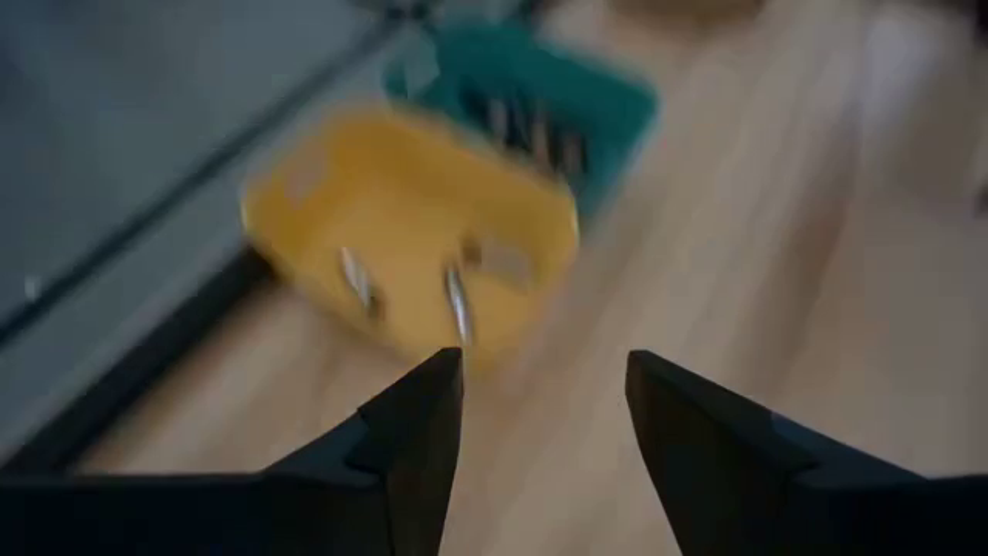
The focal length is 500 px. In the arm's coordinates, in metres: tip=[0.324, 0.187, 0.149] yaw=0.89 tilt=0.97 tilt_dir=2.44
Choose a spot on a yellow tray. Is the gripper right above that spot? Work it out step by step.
Yellow tray: pixel (389, 193)
Where the gripper would land: (513, 510)
Error right in the picture ≈ -0.074 m
Error up in the picture ≈ 0.178 m
Picture right, in the arm's axes = (cos(yaw), sin(yaw)) = (cos(0.89), sin(0.89)) = (0.629, 0.777)
Picture up, in the arm's axes = (-sin(yaw), cos(yaw)) = (-0.777, 0.629)
Move = error right × picture right + error up × picture up = -0.074 × (0.629, 0.777) + 0.178 × (-0.777, 0.629) = (-0.185, 0.054) m
Goal = tip + move = (0.324, 0.187) + (-0.185, 0.054) = (0.139, 0.241) m
Length of the move = √((-0.185)² + 0.054²) = 0.193 m
Lined up (within 0.02 m)? 0.193 ≥ 0.02, so no
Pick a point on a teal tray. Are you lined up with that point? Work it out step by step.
Teal tray: pixel (488, 59)
Where the gripper would land: (513, 510)
Error right in the picture ≈ -0.014 m
Error up in the picture ≈ 0.271 m
Picture right, in the arm's axes = (cos(yaw), sin(yaw)) = (cos(0.89), sin(0.89)) = (0.629, 0.777)
Picture up, in the arm's axes = (-sin(yaw), cos(yaw)) = (-0.777, 0.629)
Move = error right × picture right + error up × picture up = -0.014 × (0.629, 0.777) + 0.271 × (-0.777, 0.629) = (-0.219, 0.160) m
Goal = tip + move = (0.324, 0.187) + (-0.219, 0.160) = (0.105, 0.347) m
Length of the move = √((-0.219)² + 0.160²) = 0.271 m
Lined up (within 0.02 m)? 0.271 ≥ 0.02, so no
